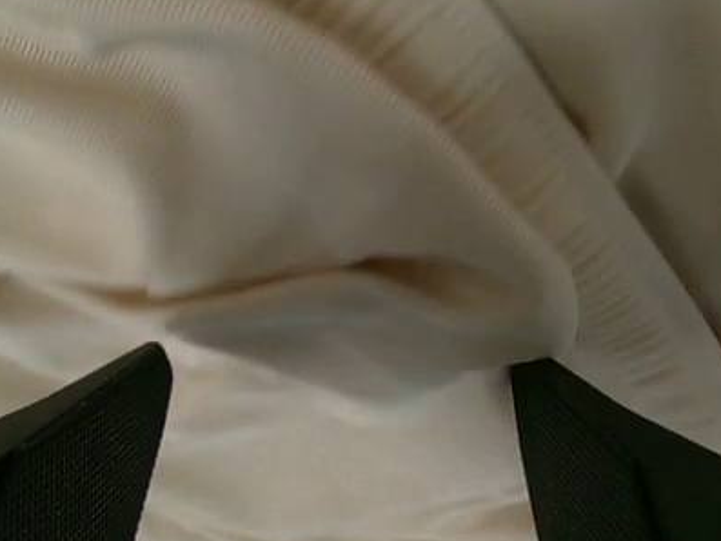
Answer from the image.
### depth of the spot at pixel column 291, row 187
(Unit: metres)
~0.130 m

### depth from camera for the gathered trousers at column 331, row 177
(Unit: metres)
~0.128 m

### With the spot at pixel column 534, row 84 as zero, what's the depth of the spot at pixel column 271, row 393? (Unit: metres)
~0.052 m

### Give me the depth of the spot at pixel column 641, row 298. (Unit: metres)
~0.143 m

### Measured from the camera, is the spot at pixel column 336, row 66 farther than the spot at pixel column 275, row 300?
no

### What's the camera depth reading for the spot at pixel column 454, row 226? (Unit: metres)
~0.128 m

